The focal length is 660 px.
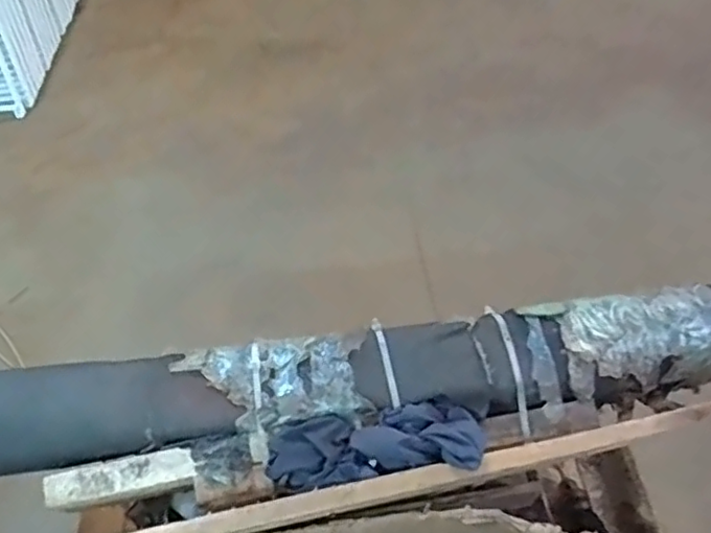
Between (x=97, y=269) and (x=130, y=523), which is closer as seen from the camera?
(x=130, y=523)

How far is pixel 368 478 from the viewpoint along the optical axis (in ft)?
2.201

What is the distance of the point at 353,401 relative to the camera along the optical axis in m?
0.721

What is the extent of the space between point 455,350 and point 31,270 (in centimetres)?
178.6

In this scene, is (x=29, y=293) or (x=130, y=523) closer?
(x=130, y=523)

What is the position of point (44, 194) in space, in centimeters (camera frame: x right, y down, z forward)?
(-116.0, -26.7, 243.1)

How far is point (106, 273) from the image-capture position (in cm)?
194.1

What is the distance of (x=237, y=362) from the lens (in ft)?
2.483

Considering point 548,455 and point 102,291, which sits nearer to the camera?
point 548,455

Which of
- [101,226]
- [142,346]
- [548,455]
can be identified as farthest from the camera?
[101,226]

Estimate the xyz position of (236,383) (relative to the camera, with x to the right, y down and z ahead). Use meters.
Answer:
(-0.134, 0.132, 0.741)

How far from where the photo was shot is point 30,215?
232.0cm

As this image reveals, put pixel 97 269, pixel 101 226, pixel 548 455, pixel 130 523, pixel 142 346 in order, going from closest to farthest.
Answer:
1. pixel 548 455
2. pixel 130 523
3. pixel 142 346
4. pixel 97 269
5. pixel 101 226

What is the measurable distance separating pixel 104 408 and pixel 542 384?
484mm

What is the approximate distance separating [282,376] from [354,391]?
0.275 feet

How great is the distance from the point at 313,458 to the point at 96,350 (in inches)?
51.76

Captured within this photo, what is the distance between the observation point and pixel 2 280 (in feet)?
6.873

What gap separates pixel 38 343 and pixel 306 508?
5.003 ft

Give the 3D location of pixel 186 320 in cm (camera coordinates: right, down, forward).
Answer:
(-45.9, 14.6, 177.9)

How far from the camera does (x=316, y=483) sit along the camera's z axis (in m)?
0.683

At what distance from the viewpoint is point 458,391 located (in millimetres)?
733

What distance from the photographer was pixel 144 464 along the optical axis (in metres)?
0.740
